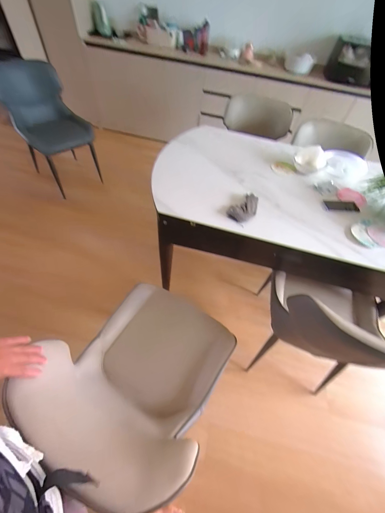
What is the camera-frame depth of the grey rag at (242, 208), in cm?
91.5
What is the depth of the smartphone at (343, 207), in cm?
99.5
